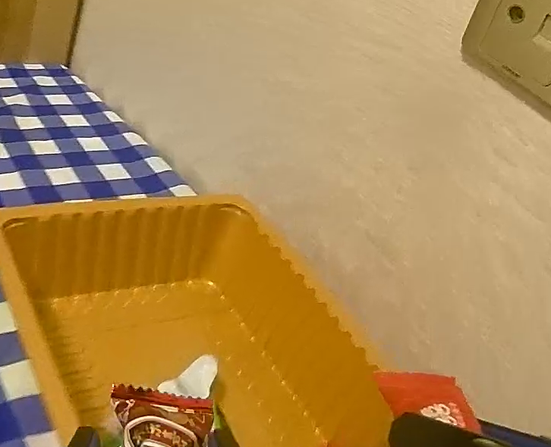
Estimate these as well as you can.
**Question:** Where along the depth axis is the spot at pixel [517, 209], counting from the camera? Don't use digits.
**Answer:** thirty-four centimetres

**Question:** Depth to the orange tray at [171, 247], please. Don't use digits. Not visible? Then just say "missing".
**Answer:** forty-three centimetres

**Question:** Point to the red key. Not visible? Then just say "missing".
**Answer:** missing

